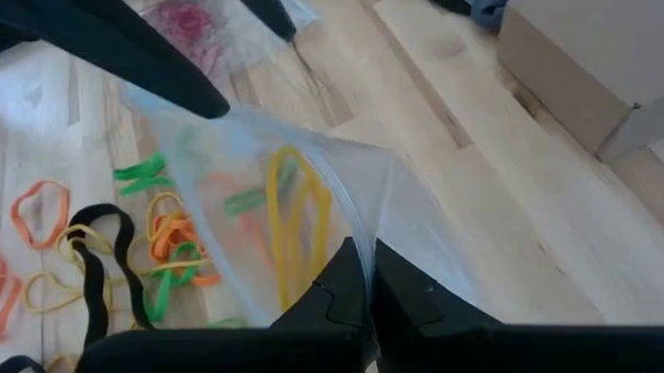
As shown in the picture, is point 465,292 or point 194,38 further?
point 194,38

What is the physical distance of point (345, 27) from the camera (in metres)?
0.33

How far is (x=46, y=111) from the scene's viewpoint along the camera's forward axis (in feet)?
1.26

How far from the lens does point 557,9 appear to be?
224 mm

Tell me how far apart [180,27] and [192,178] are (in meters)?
0.20

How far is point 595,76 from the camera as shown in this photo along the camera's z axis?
0.655ft

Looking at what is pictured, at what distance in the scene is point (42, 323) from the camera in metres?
0.27

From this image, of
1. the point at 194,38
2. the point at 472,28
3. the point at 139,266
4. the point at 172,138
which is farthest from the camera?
the point at 194,38

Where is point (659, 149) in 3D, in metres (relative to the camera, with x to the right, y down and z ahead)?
(0.204, -0.023, 0.223)

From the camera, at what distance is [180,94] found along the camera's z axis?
0.09 meters

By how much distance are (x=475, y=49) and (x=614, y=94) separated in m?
0.12

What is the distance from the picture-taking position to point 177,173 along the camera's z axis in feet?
1.00

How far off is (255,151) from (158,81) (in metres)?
0.22

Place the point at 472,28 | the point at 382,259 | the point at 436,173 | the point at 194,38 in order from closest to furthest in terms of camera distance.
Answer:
the point at 382,259
the point at 436,173
the point at 472,28
the point at 194,38

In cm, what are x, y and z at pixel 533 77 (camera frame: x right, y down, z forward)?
(13.9, -7.6, 24.8)

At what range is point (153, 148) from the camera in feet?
1.06

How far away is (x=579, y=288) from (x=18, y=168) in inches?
19.12

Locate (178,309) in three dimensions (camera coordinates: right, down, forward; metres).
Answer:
(-0.109, 0.087, 0.252)

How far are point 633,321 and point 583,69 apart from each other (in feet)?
0.46

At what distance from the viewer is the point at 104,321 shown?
0.25 metres

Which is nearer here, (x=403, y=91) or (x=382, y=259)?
(x=382, y=259)

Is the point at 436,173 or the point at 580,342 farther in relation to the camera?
the point at 436,173

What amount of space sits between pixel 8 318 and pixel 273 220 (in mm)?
228
